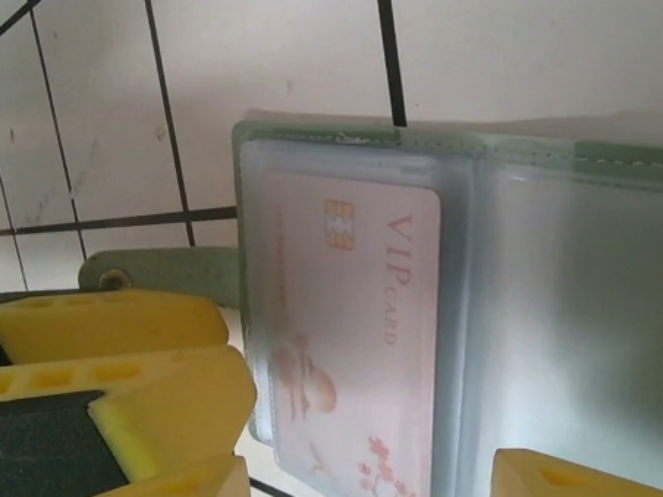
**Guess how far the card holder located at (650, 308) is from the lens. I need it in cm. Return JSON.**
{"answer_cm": 9.9}

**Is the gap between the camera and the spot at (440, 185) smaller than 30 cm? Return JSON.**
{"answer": true}

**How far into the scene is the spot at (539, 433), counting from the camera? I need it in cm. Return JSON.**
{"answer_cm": 11.9}

